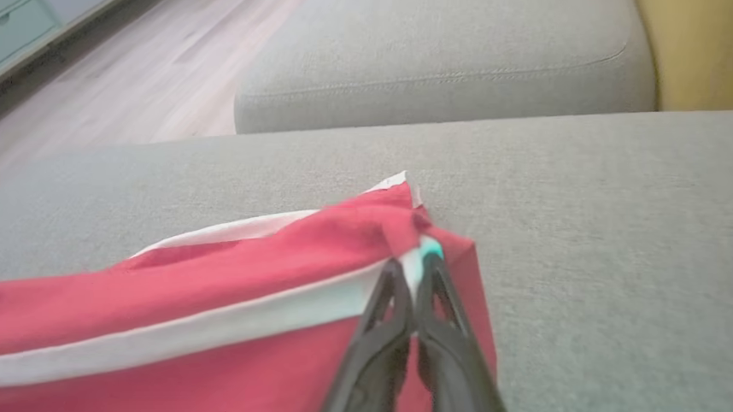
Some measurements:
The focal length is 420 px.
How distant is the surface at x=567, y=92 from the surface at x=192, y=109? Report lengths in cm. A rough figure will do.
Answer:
130 centimetres
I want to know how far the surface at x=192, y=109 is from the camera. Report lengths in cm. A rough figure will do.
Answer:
147 centimetres
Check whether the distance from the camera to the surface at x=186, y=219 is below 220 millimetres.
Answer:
No
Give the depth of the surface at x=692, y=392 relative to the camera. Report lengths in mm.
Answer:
154 millimetres
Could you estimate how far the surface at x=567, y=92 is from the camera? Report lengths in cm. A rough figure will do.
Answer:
46 centimetres
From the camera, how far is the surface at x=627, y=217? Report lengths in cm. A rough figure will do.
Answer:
23 centimetres
